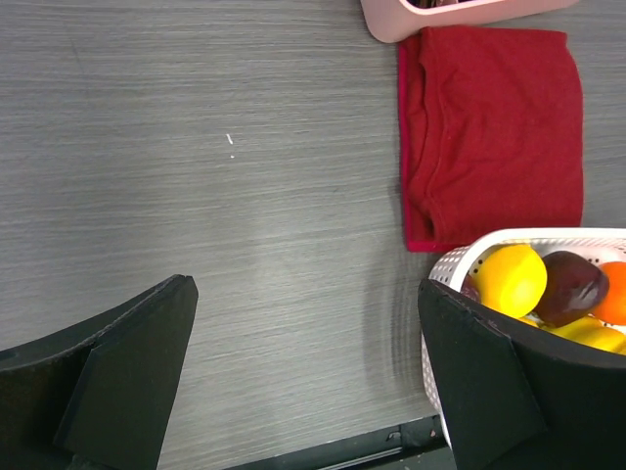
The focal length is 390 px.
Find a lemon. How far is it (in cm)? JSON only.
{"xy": [512, 278], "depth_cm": 39.4}
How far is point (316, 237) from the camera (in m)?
0.41
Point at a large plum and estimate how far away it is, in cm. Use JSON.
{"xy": [577, 286], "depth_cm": 40.5}
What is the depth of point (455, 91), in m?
0.41
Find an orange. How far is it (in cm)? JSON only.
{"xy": [611, 308], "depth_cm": 43.1}
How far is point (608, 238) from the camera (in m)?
0.41
